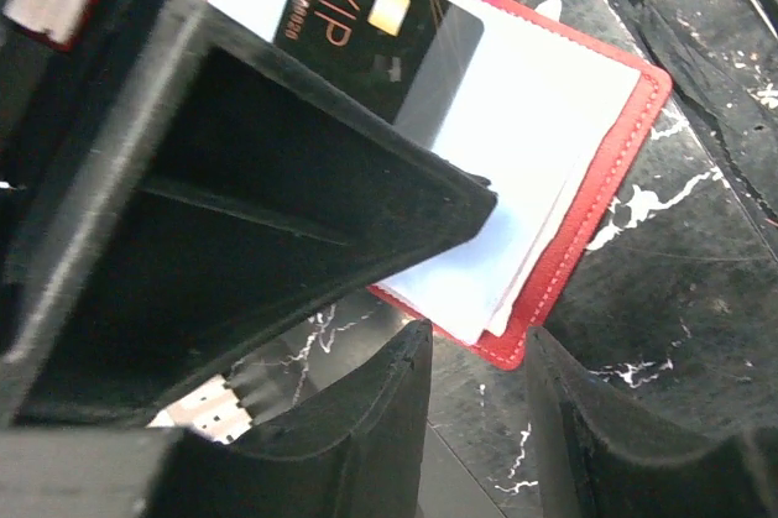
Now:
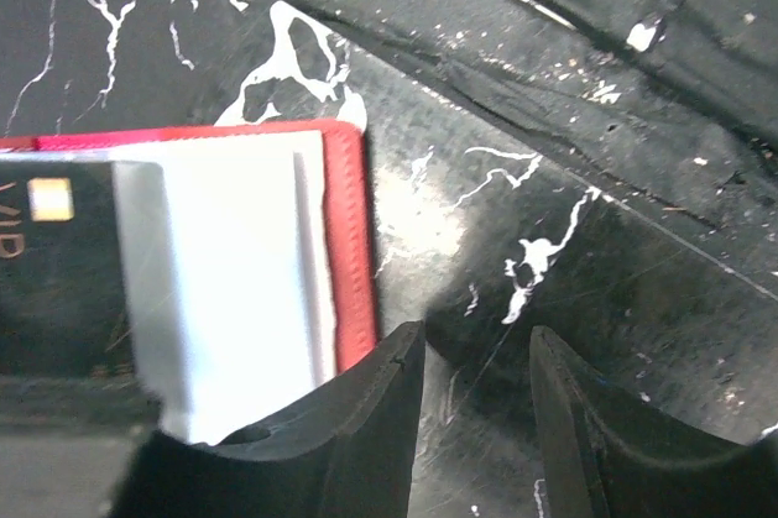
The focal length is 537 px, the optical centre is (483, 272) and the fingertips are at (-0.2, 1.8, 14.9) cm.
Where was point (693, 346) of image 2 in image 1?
[731, 341]
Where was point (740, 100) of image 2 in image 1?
out of view
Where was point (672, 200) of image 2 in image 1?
out of view
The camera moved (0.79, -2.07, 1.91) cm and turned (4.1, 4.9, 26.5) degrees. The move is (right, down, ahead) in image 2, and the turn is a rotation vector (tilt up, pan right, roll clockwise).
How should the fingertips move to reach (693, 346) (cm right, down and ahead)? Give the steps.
In image 1: (731, 341)
Lens distortion: small
Corrected for the turn = (731, 341) rotated by (-4.1, -4.9, -26.5) degrees = (693, 271)
Parallax in y = 271 - 346 = -75 px
Pixels from centre = 271 - 272 = -1 px
Depth = (focal length * move down - pixels from centre * move ahead) / parallax = (537 * (-2.07) - (-1) * 1.91) / (-75) = (-1111.59 - (-1.91)) / (-75) = -1109.68 / (-75) = 14.8 cm
Right of the camera = (x - centre x) * depth / focal length = (693 - 483) * 14.8 / 537 = 5.8 cm
Down from the camera = (y - centre y) * depth / focal length = (346 - 272) * 14.8 / 537 = 2.0 cm
From the fingertips = (right, down, depth) - fingertips = (5.8, 2.0, 14.8) - (-0.2, 1.8, 14.9) = (6.0, 0.2, -0.1) cm
Between the fingers? no
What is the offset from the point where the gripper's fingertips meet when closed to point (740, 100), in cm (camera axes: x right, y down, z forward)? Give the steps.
In image 1: out of view, so can't triangulate
Depth by eye ~ 13.7 cm
Right of the camera = (x - centre x) * depth / focal length = (740 - 483) * 13.7 / 537 = 6.6 cm
Down from the camera = (y - centre y) * depth / focal length = (100 - 272) * 13.7 / 537 = -4.4 cm
From the fingertips = (right, down, depth) - fingertips = (6.6, -4.4, 13.7) - (-0.2, 1.8, 14.9) = (6.8, -6.2, -1.2) cm
Between the fingers? no
